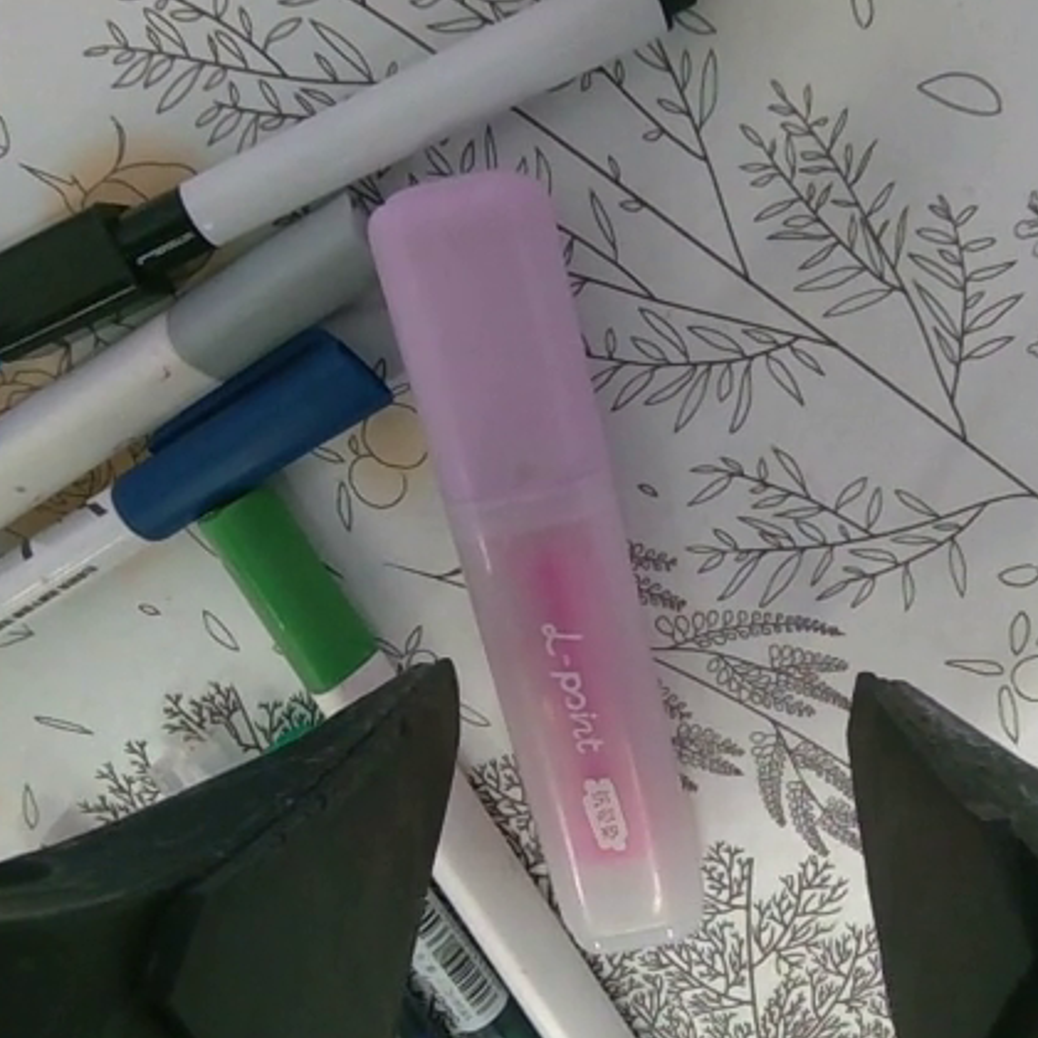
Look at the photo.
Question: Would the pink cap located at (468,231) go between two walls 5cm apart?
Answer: Yes.

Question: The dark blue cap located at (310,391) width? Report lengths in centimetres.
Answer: 1.4

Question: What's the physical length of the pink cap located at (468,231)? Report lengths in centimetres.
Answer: 4.1

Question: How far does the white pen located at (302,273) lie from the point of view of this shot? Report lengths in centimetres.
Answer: 14.0

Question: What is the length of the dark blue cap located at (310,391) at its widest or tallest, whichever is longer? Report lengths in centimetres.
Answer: 4.1

